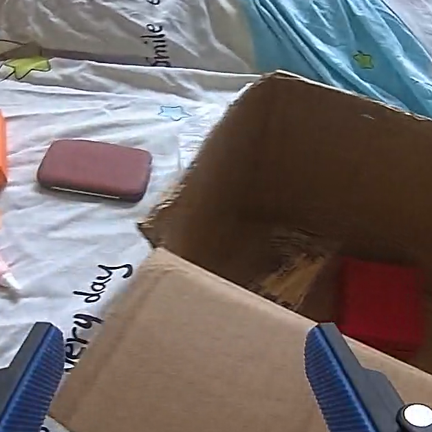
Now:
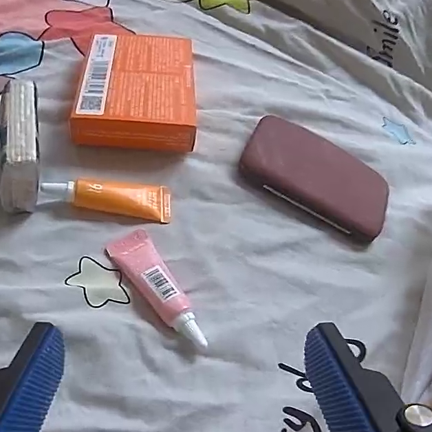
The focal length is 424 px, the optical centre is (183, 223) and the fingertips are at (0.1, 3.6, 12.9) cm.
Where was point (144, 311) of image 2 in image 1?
out of view
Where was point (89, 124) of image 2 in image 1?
out of view
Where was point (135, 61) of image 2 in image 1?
out of view
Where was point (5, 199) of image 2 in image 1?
out of view
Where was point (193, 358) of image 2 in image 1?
[17, 300]
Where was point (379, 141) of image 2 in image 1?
[152, 126]
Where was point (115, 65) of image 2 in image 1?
out of view
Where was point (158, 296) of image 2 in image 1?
out of view
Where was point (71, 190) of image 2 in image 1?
out of view
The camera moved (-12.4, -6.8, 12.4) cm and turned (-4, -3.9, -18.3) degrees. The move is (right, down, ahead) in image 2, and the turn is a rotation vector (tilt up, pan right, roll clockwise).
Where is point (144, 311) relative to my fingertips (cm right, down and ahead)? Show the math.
In image 1: out of view, so can't triangulate
Depth by eye ≈ 21.1 cm
Right of the camera = (x - centre x) × depth / focal length = (144 - 183) × 21.1 / 424 = -1.9 cm
Down from the camera = (y - centre y) × depth / focal length = (311 - 223) × 21.1 / 424 = 4.4 cm
Offset = (right, down, depth) - fingertips = (-1.9, 4.4, 21.1) - (0.1, 3.6, 12.9) = (-2.0, 0.8, 8.2) cm
If I closed now, would that point be between the fingertips? no
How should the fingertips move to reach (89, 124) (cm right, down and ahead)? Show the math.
In image 1: out of view, so can't triangulate
Depth by eye ≈ 24.0 cm
Right of the camera ≈ -5.5 cm
Down from the camera ≈ -5.8 cm
Offset = (right, down, depth) - fingertips = (-5.5, -5.8, 24.0) - (0.1, 3.6, 12.9) = (-5.6, -9.4, 11.1) cm
If I closed now, would that point be between the fingertips? no
